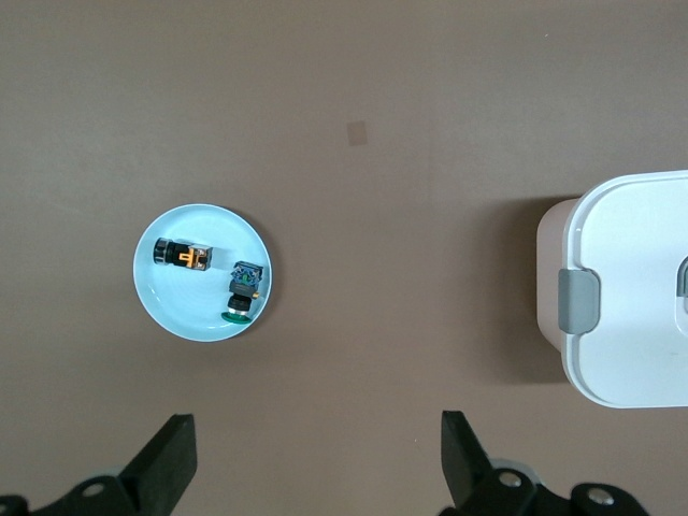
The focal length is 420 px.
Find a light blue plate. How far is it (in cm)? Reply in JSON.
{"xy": [185, 300], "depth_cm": 57.3}
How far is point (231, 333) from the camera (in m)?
0.558
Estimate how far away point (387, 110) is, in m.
0.535
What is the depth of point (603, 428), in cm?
58.5
